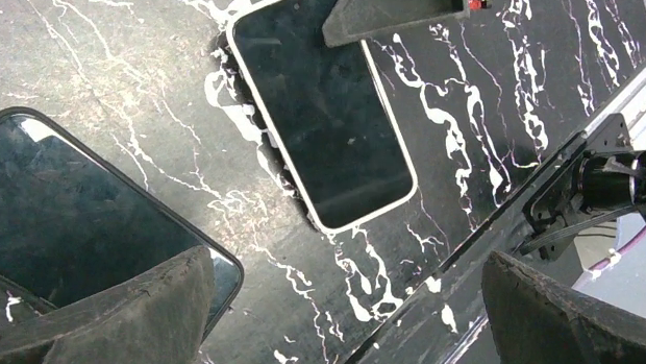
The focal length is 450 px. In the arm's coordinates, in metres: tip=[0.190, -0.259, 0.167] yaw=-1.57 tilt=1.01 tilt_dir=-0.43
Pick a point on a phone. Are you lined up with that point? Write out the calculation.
Phone: at (314, 81)
Spot straight below the gripper: (212, 233)
Gap right in the image ≈ 0.061 m
Gap up in the image ≈ 0.099 m
Image right, in the arm's axes = (cos(yaw), sin(yaw)) = (cos(-1.57), sin(-1.57)) = (0.001, -1.000)
Image up, in the arm's axes = (-sin(yaw), cos(yaw)) = (1.000, 0.001)
Move = gap right × image right + gap up × image up = 0.061 × (0.001, -1.000) + 0.099 × (1.000, 0.001) = (0.099, -0.061) m
Target = tip + move = (0.190, -0.259) + (0.099, -0.061) = (0.289, -0.320) m
Distance to move = √(0.099² + (-0.061)²) = 0.116 m
Lined up (within 0.02 m)? 0.116 ≥ 0.02, so no
